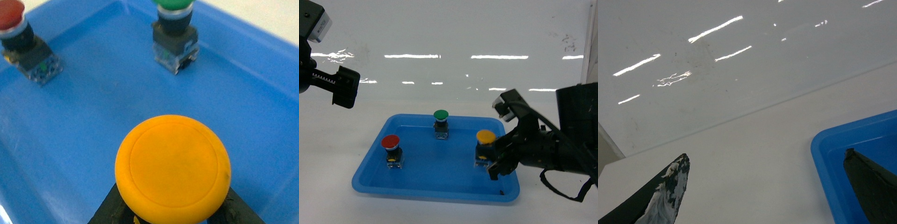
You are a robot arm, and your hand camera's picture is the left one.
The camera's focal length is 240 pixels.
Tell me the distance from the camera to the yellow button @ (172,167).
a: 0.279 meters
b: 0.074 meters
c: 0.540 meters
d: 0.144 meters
b
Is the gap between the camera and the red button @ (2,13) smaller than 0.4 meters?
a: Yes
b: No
a
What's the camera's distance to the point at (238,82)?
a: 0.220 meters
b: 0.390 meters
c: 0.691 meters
a
